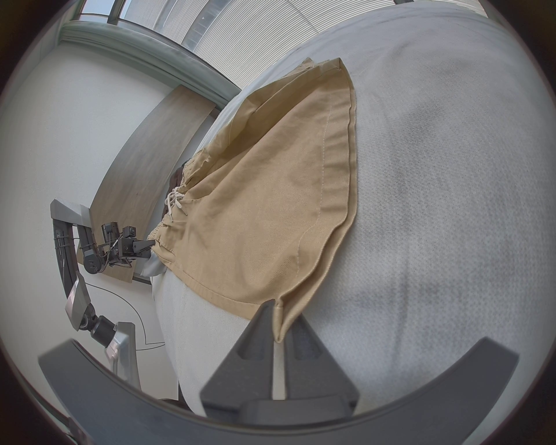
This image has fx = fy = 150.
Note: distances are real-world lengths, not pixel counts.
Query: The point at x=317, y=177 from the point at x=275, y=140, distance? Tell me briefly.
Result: Close to 6.5 centimeters.
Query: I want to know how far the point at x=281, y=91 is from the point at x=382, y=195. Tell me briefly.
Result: The distance is about 14.3 centimeters.
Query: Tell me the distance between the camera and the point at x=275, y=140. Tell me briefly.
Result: About 13.1 centimeters from the camera.
